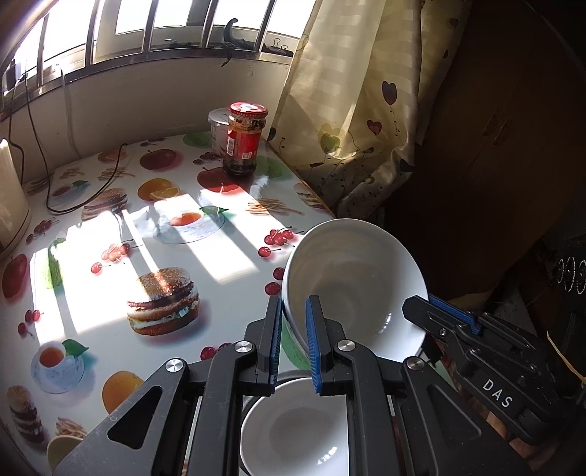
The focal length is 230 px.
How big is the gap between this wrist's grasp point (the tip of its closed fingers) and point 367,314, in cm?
7.9

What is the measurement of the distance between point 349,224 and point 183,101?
1.709 feet

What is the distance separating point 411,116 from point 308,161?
289 mm

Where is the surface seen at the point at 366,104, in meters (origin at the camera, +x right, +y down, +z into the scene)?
(0.208, -0.393, 0.512)

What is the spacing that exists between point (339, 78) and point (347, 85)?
0.026 meters

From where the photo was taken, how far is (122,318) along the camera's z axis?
197 millimetres

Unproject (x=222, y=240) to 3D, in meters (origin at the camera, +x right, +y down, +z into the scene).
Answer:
(-0.098, -0.008, 0.308)

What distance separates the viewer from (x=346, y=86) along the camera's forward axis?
1.294ft

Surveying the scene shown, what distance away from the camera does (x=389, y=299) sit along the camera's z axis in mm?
165

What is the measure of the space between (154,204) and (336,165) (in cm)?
43.8

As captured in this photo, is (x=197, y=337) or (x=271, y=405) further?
(x=197, y=337)

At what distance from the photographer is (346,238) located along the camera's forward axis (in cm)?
16.2

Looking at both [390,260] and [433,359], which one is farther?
[433,359]

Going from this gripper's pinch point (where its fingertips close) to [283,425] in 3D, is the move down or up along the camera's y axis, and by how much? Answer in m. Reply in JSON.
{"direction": "down", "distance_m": 0.102}

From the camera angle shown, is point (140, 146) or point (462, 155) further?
point (462, 155)

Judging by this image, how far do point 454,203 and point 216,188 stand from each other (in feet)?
2.852

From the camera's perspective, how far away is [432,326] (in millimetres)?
122

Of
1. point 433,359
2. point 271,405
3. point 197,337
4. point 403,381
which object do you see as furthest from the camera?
point 433,359

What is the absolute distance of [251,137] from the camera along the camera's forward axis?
0.348 meters

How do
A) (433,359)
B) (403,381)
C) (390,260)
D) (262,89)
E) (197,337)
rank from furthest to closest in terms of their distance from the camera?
1. (262,89)
2. (433,359)
3. (197,337)
4. (390,260)
5. (403,381)

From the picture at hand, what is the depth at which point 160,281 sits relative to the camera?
242 mm

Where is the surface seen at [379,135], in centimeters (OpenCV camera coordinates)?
(25.5, -32.1, 56.1)

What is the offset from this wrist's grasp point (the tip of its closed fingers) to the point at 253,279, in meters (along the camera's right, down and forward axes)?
(-0.048, 0.008, 0.153)

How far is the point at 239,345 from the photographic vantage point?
0.265ft

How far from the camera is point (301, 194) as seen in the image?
0.419m

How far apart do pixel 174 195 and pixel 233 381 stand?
0.352 meters

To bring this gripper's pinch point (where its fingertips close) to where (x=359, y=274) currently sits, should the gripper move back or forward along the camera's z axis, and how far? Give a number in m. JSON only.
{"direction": "forward", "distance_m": 0.043}
